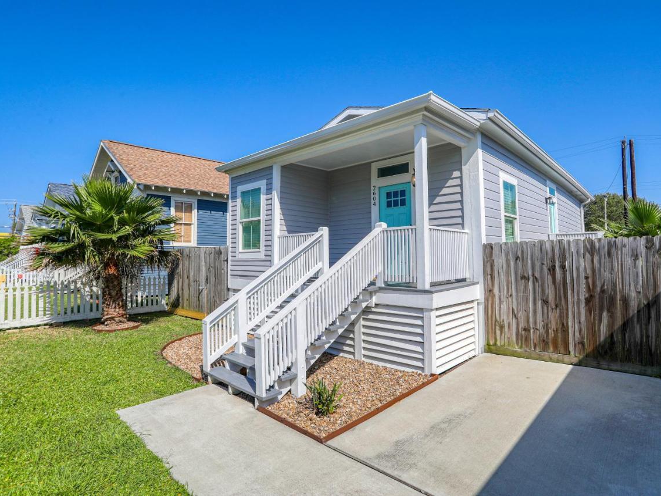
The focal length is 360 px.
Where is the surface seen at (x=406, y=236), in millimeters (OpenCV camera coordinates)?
(1148, -177, 5357)

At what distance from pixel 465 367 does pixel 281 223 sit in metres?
4.76

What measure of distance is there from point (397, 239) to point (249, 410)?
10.2 feet

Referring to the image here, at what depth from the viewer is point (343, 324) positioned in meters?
5.29

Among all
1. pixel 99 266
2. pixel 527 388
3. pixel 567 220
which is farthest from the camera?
pixel 567 220

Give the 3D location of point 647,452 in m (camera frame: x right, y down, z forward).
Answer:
(2.67, 1.72, 2.90)

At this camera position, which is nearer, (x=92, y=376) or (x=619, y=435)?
(x=619, y=435)

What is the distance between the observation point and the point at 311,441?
11.1 feet

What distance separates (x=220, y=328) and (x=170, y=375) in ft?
3.11

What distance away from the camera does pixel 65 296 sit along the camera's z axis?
30.5 feet

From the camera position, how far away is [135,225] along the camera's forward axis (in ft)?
28.8

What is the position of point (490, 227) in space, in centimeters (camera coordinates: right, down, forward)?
(289, -37, 634)

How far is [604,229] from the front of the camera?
7.70 meters

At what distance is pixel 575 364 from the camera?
17.1 ft

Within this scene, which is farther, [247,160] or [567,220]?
[567,220]

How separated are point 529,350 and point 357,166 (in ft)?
16.7

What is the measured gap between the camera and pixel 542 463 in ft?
9.26

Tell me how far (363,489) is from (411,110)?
4609 millimetres

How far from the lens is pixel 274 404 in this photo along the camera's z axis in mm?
4202

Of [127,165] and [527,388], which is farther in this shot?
[127,165]

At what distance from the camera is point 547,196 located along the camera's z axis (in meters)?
9.66

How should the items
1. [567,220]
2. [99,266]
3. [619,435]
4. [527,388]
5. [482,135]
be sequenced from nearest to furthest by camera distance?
[619,435], [527,388], [482,135], [99,266], [567,220]

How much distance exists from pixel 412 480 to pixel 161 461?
6.77 ft
